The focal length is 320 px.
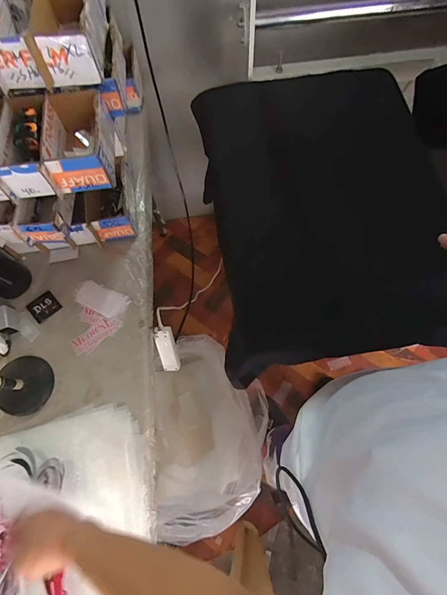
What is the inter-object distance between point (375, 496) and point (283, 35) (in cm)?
96.1

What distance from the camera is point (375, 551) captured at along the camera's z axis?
180 millimetres

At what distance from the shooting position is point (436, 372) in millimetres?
332

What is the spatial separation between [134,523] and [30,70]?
0.778m

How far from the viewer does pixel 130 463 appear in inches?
22.34

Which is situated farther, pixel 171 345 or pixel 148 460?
pixel 171 345

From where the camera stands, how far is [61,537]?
395mm

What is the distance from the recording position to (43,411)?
0.612 meters

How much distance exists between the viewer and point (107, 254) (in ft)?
2.369

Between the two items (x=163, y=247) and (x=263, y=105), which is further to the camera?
(x=163, y=247)

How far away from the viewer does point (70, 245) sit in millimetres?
722

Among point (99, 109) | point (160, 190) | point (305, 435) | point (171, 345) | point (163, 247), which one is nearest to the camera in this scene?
point (305, 435)

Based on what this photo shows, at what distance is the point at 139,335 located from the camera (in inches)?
25.62

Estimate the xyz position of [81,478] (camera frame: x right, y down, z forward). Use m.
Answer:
(-0.251, 0.321, 0.562)

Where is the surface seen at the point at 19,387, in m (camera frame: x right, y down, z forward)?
(-0.388, 0.171, 0.603)

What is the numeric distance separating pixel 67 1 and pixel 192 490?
1.065m

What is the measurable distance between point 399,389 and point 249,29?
75.6cm

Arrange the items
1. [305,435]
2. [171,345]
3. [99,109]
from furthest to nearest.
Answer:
[171,345]
[99,109]
[305,435]

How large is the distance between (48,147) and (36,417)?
0.495m

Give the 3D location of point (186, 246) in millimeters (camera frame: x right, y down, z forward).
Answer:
(-186, -259, 1606)

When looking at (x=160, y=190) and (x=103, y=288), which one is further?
(x=160, y=190)

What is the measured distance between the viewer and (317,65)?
905 mm
